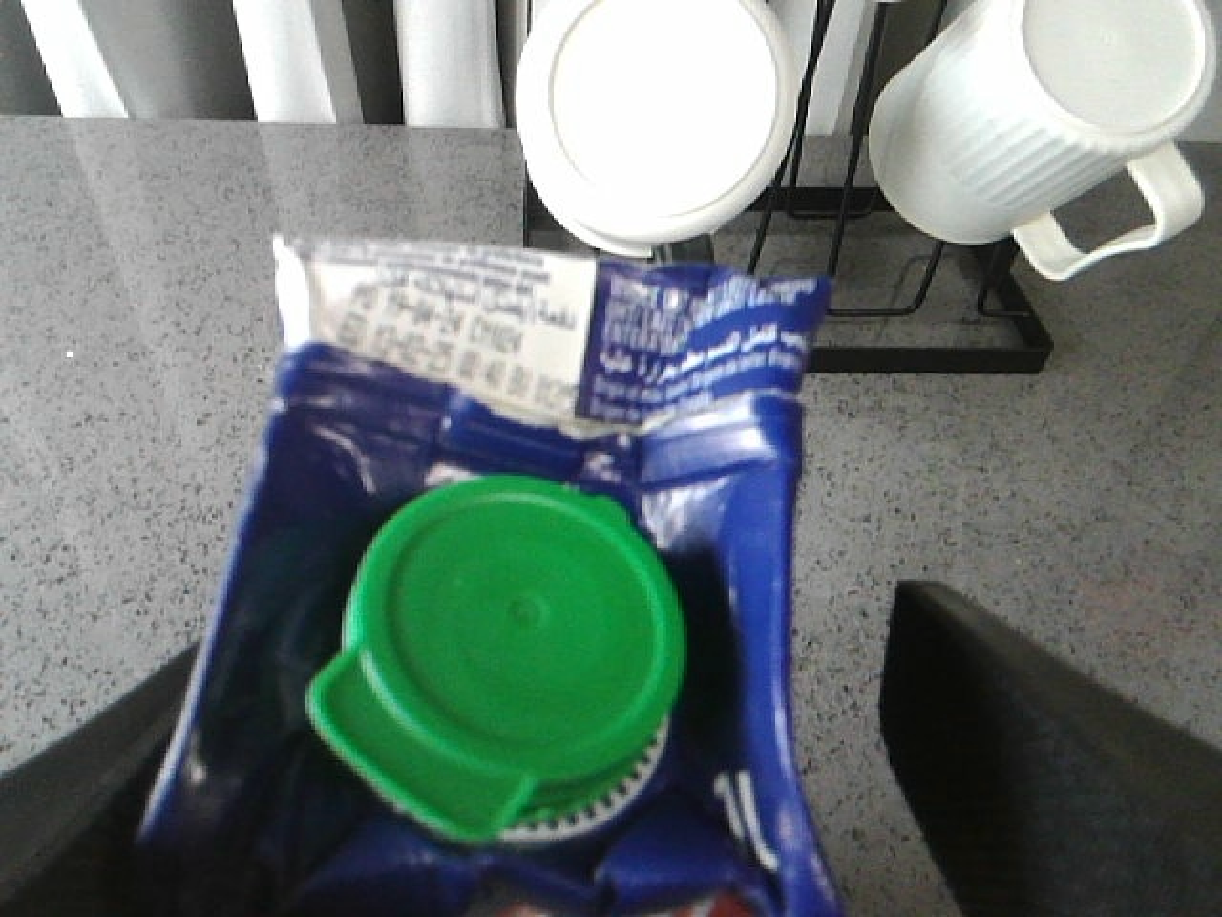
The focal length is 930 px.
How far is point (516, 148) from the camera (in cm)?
52.5
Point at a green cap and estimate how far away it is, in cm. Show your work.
Pixel: (510, 644)
Opposite edges: (438, 835), (580, 491)
Size in the image = sqrt((580 - 438)**2 + (835 - 491)**2) = 372 px
Actual size ~ 3.4 cm
Distance = focal length * actual size / size in the image = 930 * 3.4 / 372 = 8.5 cm
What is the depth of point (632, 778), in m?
0.089
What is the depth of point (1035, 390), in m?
0.404
